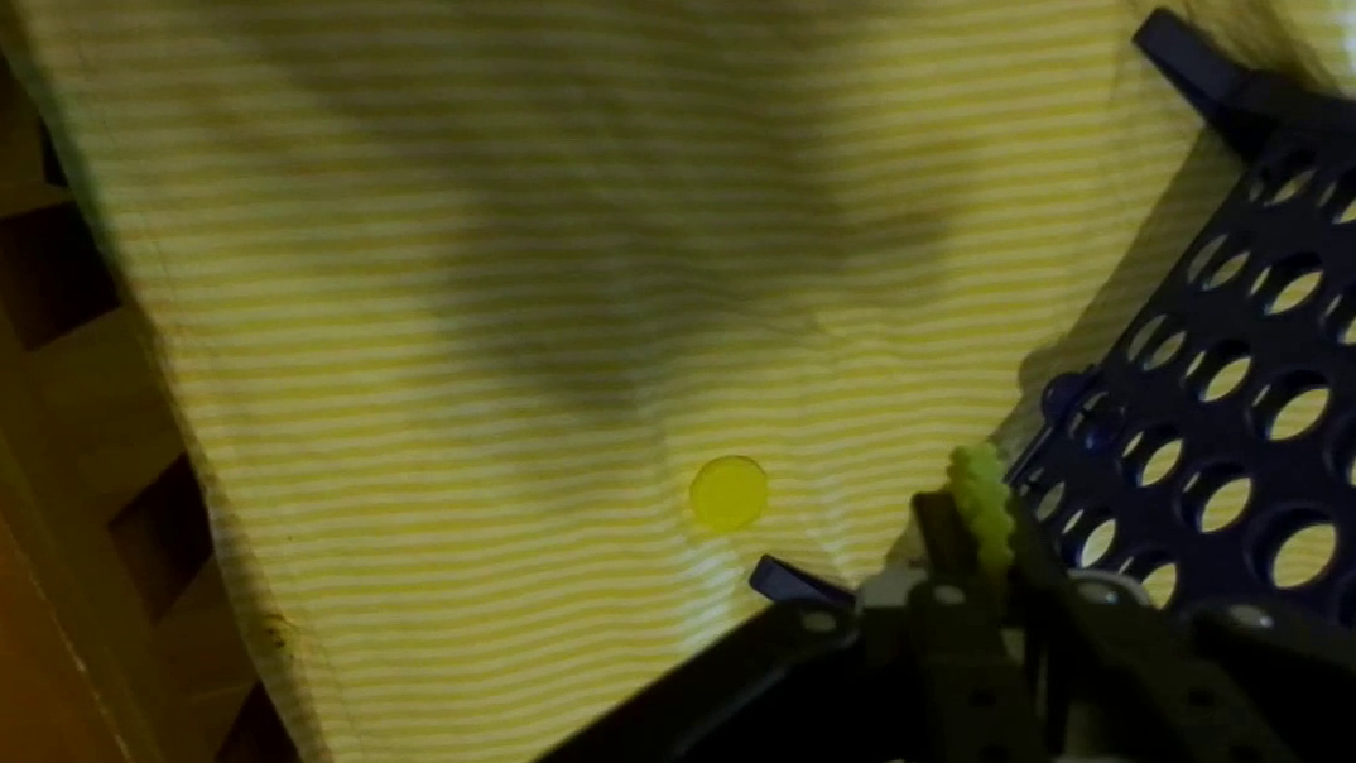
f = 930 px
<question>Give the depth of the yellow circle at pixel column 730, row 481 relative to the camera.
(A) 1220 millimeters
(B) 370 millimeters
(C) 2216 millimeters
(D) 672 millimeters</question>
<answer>B</answer>
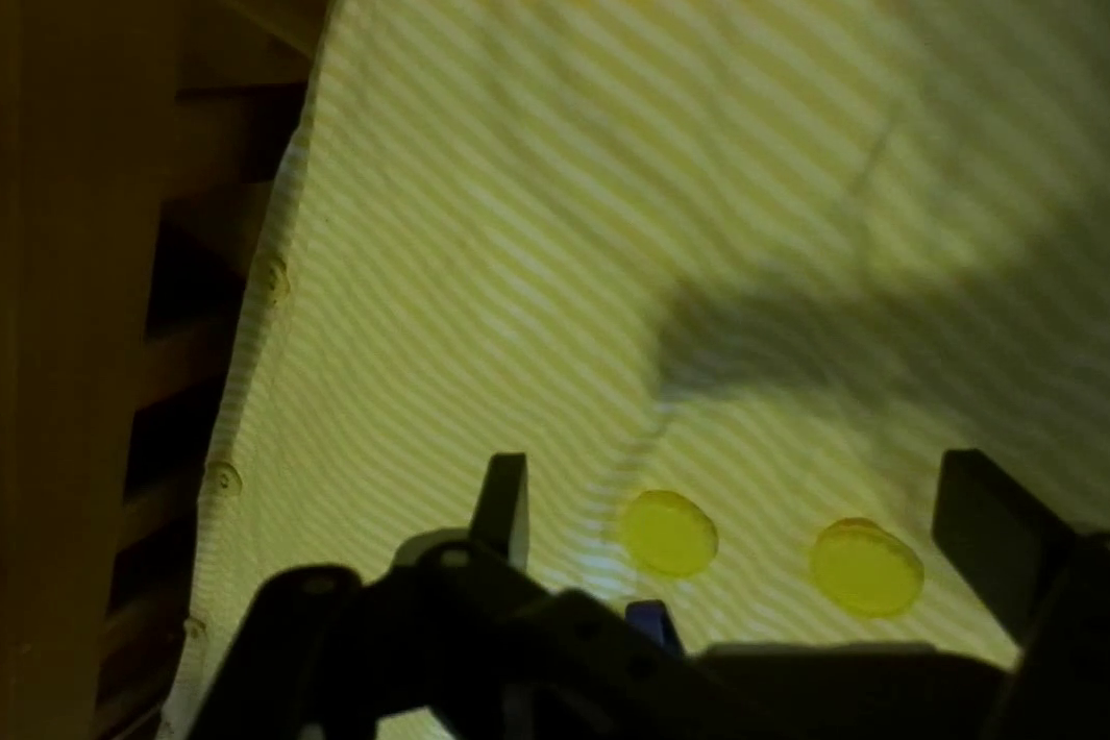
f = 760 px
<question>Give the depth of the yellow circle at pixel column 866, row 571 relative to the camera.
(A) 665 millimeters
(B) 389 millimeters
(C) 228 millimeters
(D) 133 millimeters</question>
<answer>C</answer>
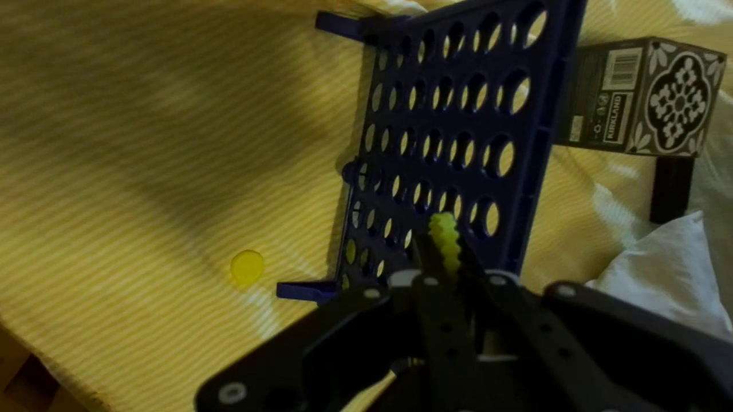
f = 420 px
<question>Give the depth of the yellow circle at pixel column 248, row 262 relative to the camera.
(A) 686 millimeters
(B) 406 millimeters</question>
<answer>B</answer>
